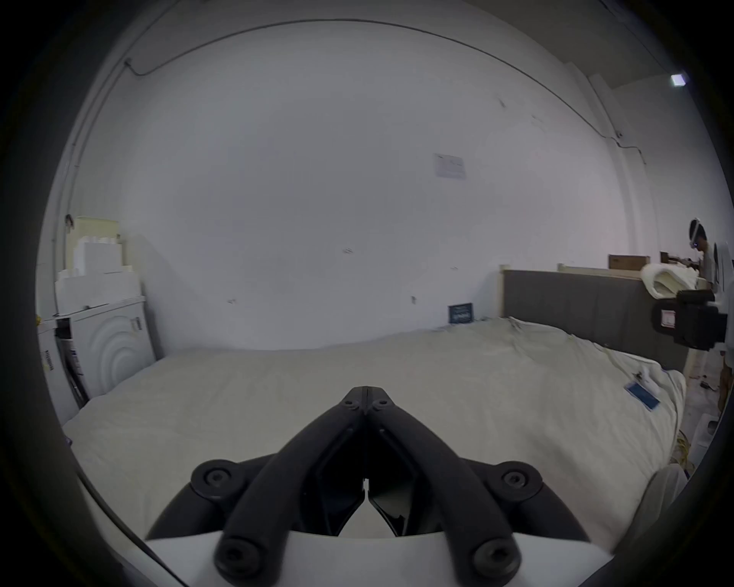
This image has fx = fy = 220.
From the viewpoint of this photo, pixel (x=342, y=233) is 108 centimeters away.
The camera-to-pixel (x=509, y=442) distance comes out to 33 centimeters.
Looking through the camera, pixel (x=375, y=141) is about 104 centimeters away.
